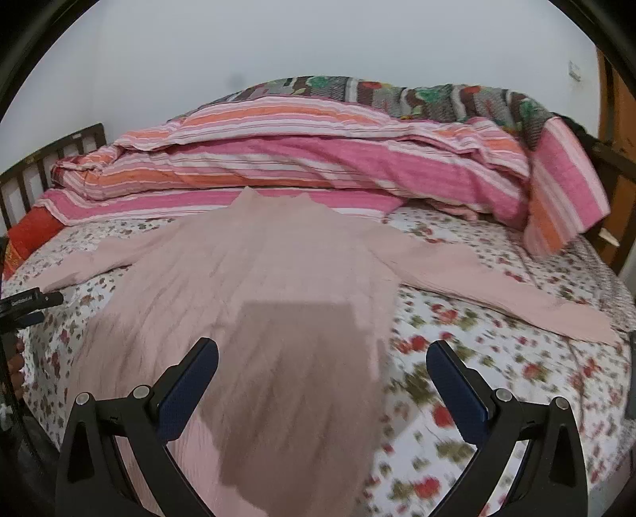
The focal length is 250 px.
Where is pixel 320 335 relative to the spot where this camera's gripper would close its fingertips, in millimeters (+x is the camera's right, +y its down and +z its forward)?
(-3, 20, 81)

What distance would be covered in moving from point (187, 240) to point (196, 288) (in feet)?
0.461

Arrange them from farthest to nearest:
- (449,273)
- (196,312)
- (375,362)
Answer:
1. (449,273)
2. (196,312)
3. (375,362)

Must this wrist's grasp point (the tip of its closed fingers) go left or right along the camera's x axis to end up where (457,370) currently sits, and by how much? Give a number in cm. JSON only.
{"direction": "right", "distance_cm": 5.0}

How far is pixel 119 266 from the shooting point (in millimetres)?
299

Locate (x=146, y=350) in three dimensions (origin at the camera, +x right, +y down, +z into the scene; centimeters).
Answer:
(-17.2, 7.8, 18.5)

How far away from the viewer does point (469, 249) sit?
0.296 meters

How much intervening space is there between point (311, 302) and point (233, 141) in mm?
399

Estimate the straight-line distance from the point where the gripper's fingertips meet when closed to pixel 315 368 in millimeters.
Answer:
69

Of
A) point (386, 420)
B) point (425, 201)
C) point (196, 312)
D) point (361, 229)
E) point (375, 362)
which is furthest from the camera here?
point (425, 201)

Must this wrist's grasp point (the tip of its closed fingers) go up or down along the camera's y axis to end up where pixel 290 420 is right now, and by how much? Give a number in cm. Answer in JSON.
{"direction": "down", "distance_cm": 7.1}

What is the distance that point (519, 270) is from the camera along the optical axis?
0.310m

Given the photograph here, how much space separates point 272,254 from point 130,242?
303 mm

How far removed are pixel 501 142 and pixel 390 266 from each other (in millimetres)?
411

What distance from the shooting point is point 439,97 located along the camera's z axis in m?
0.437

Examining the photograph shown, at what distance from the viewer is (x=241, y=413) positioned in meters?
0.153

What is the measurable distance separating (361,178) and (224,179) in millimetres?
294

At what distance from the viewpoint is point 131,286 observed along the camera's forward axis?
260 mm

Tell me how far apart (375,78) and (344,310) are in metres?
0.624

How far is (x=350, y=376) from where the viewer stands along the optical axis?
0.177m

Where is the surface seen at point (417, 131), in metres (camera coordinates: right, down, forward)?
(0.187, -0.275, 0.399)

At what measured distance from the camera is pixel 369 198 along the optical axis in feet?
1.501

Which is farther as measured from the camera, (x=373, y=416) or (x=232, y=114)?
(x=232, y=114)

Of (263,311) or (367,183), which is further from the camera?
(367,183)

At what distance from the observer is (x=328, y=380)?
0.175 metres

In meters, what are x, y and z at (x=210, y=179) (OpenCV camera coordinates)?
(-0.252, -0.205, 0.482)

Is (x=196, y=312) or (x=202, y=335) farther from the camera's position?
(x=196, y=312)
